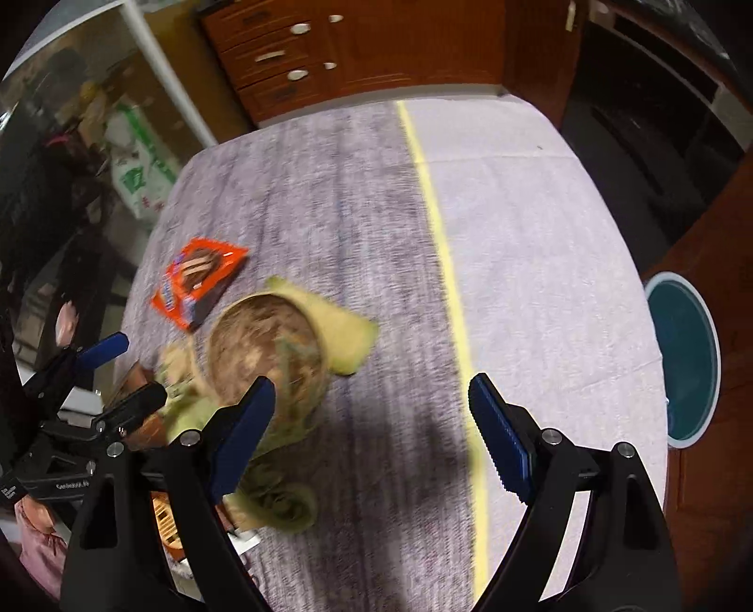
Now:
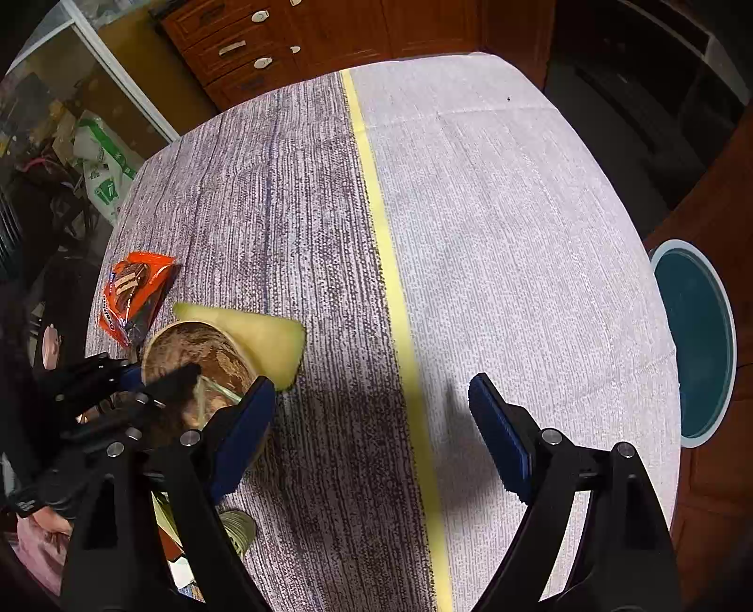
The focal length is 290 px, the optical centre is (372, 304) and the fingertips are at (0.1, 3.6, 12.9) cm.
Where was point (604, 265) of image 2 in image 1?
[608, 288]
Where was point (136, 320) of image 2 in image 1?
[200, 302]
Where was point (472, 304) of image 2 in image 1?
[511, 310]
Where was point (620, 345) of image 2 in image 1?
[618, 348]
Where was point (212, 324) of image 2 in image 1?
[296, 302]
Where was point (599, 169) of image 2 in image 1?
[607, 211]
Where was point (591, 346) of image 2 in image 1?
[596, 347]
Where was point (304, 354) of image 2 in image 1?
[378, 341]
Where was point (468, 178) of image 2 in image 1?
[508, 212]
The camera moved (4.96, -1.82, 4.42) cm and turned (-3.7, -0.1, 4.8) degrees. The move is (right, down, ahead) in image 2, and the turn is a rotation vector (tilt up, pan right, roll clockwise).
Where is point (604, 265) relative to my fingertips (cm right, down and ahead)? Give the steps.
In image 1: (608, 288)
Lens distortion: too large to triangulate
Depth by eye ≈ 15.4 cm
Right of the camera ≈ 16.3 cm
Down from the camera ≈ -2.7 cm
Offset = (right, down, depth) − fingertips = (16.3, -2.7, 15.4) − (0.1, 3.6, 12.9) = (16.2, -6.3, 2.5) cm
Between the fingers? no
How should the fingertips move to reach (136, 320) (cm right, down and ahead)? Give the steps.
In image 1: (200, 302)
Lens distortion: too large to triangulate
Depth by eye ≈ 18.8 cm
Right of the camera ≈ -20.3 cm
Down from the camera ≈ 1.4 cm
Offset = (right, down, depth) − fingertips = (-20.3, 1.4, 18.8) − (0.1, 3.6, 12.9) = (-20.4, -2.2, 5.9) cm
Between the fingers? no
